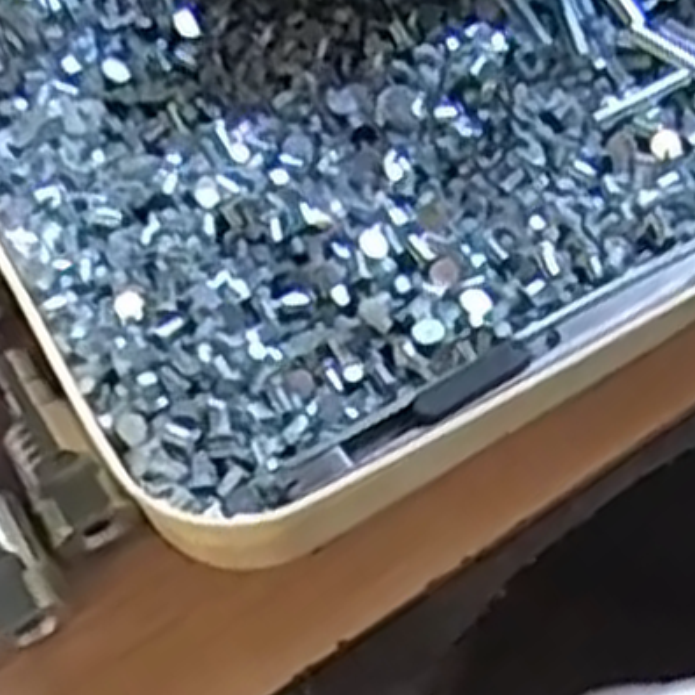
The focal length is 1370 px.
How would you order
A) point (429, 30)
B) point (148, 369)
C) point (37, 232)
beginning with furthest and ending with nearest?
1. point (429, 30)
2. point (37, 232)
3. point (148, 369)

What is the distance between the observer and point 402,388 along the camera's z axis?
29.9 centimetres

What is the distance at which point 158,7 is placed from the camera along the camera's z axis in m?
0.387

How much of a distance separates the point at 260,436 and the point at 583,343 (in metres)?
0.073

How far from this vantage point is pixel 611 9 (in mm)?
350

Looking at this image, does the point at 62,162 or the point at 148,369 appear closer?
the point at 148,369

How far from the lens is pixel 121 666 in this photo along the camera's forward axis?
1.002 feet

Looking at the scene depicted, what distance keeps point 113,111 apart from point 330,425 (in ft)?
0.379

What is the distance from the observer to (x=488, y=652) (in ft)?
2.524

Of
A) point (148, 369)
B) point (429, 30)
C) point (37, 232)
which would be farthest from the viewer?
point (429, 30)

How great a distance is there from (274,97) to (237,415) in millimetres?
99

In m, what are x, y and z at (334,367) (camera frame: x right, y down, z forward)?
(-0.003, 0.005, 0.303)

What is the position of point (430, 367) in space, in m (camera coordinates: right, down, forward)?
(0.018, 0.004, 0.299)

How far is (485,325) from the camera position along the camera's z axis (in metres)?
0.302

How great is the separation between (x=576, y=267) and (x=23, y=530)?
138 mm

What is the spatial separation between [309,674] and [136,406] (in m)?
0.073

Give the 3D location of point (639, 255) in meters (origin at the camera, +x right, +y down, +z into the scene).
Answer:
(0.066, -0.021, 0.309)

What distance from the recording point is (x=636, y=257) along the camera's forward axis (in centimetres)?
30.9

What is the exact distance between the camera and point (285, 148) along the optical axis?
1.119ft

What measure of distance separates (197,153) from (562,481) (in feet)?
0.394

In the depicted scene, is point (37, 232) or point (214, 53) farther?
point (214, 53)

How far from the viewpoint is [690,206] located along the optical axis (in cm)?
31.5

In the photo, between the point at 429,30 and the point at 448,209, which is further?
the point at 429,30
